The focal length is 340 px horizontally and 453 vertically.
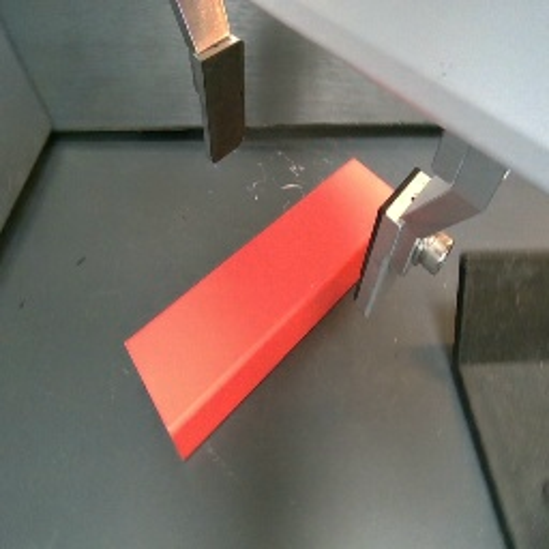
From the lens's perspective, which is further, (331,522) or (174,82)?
(174,82)

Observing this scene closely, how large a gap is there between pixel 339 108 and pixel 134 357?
0.643 feet

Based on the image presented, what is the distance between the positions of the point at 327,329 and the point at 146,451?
9.7 centimetres

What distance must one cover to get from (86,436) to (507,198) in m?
0.275

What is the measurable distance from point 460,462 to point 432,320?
5.6 cm

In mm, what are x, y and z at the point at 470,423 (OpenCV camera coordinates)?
(94, 51, 153)

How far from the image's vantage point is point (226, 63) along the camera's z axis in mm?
120

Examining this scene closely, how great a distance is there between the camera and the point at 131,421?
0.152m

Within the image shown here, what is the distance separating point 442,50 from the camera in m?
0.061

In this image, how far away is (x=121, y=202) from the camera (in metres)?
0.221

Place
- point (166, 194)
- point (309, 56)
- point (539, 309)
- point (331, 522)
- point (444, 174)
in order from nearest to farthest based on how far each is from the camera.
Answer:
1. point (444, 174)
2. point (331, 522)
3. point (539, 309)
4. point (166, 194)
5. point (309, 56)

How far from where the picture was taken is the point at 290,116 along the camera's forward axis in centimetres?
24.9

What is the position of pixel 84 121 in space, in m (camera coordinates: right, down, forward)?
(-0.136, -0.086, 0.246)

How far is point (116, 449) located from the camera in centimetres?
14.6

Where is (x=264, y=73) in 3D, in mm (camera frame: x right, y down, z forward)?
(-2, -112, 246)

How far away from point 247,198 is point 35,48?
0.580 ft

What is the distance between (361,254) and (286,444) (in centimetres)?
8.1

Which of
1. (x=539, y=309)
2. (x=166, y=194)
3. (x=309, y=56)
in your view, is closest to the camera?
(x=539, y=309)

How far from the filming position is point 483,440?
0.470 ft

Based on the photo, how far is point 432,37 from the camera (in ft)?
0.203

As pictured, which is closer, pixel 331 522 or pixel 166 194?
pixel 331 522

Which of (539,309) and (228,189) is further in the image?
(228,189)

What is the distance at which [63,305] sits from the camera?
0.181 m
